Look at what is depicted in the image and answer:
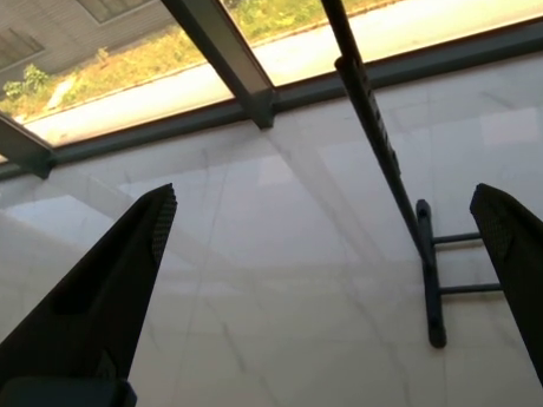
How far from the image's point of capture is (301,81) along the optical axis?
3.432ft

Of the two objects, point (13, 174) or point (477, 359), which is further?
point (13, 174)

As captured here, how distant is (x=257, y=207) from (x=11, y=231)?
102.0cm

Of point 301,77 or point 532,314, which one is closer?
point 532,314

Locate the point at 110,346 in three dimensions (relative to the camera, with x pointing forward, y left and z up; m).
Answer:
(0.158, 0.065, -0.058)

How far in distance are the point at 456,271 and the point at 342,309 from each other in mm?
224

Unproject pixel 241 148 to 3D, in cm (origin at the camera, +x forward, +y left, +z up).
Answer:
(108.9, 8.2, 15.7)

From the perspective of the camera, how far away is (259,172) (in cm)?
101.7

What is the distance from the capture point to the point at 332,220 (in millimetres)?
857

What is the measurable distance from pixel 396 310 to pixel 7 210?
1.477 metres

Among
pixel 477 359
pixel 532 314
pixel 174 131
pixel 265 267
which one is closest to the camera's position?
pixel 532 314

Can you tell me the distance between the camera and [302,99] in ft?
3.407

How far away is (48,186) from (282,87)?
95.7 centimetres

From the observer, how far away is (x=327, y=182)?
35.70 inches

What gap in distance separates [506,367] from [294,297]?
398 millimetres

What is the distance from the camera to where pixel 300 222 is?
2.918 feet

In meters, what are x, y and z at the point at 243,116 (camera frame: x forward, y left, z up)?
(1.119, 0.078, 0.253)

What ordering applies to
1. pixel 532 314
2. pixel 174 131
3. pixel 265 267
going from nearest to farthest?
pixel 532 314 → pixel 265 267 → pixel 174 131

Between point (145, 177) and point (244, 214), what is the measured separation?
420mm

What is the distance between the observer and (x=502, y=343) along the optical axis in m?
0.614

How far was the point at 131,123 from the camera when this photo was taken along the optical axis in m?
1.320

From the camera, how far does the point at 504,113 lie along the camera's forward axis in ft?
2.620

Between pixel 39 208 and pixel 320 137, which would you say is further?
pixel 39 208
